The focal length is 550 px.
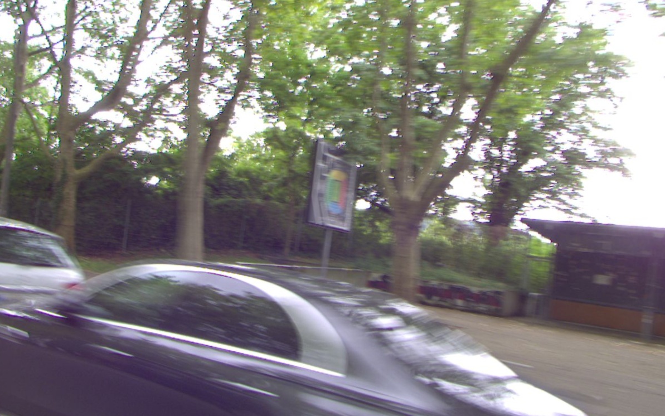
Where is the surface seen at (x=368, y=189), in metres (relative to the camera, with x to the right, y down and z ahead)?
(1.74, -0.85, 27.31)

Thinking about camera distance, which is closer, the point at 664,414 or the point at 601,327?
the point at 664,414

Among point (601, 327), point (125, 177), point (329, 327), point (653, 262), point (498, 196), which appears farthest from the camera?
point (498, 196)

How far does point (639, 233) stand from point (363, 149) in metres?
9.24

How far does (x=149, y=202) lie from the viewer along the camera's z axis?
950 inches

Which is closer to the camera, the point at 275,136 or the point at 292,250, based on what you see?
the point at 275,136

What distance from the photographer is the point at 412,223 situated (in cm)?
1340

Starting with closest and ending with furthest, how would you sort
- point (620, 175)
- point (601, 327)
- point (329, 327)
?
point (329, 327), point (601, 327), point (620, 175)

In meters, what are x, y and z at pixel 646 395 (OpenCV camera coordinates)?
(4.72, 2.71, 8.13)

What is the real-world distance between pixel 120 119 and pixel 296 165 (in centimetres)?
885

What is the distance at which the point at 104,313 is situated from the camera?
3781 mm

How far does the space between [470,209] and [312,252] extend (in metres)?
9.31

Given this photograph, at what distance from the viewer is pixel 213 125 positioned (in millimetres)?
15911

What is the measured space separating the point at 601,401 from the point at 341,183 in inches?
530

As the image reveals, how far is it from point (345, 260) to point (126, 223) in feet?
31.8

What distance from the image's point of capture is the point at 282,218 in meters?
24.8

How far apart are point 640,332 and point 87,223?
2182cm

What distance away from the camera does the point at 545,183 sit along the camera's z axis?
24473mm

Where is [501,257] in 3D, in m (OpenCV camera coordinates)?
(6.66, 1.87, 21.73)

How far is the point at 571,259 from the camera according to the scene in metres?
19.4

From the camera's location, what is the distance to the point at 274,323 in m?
2.76

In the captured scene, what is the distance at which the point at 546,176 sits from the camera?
2395 cm

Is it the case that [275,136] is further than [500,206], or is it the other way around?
[500,206]
